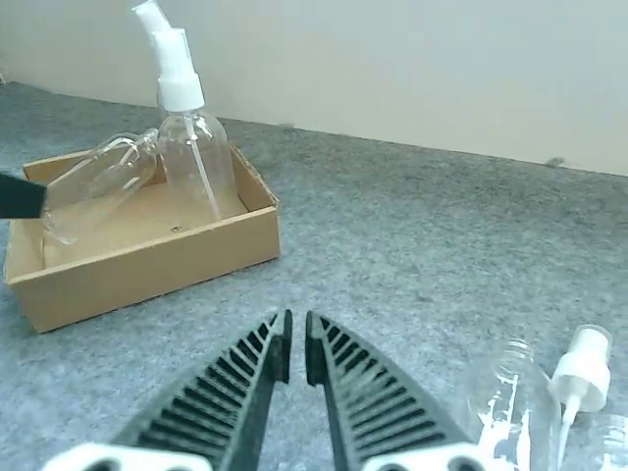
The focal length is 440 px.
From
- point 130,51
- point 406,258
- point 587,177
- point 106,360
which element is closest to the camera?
point 106,360

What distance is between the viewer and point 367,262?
300 mm

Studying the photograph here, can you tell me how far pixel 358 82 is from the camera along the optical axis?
430 millimetres

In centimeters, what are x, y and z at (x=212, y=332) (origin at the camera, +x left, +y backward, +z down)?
(6.4, -25.4, 5.5)

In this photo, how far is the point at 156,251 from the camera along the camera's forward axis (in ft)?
0.841

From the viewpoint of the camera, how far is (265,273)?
0.960ft

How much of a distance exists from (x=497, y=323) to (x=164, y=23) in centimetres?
28.3

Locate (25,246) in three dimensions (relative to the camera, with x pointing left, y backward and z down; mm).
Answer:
(192, -284, 7)

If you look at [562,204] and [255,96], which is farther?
[255,96]

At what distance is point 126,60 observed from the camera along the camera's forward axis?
526 millimetres

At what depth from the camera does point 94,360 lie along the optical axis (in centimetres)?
24.0

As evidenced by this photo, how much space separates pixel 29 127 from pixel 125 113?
104 mm

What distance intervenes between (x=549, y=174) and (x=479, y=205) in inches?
3.35

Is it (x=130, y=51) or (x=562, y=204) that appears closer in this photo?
(x=562, y=204)

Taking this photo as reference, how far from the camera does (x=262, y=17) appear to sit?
42.9 centimetres

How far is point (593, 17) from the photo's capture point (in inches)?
12.95

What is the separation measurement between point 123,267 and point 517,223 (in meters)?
0.272

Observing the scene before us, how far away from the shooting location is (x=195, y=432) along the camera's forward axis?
0.081 metres

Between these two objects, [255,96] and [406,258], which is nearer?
[406,258]

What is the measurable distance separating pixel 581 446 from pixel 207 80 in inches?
18.59

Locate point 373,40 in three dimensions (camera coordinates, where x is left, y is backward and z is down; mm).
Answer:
(-44, -402, -177)

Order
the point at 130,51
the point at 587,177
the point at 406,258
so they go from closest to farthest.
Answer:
the point at 406,258 < the point at 587,177 < the point at 130,51

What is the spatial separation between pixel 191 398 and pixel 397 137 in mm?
394
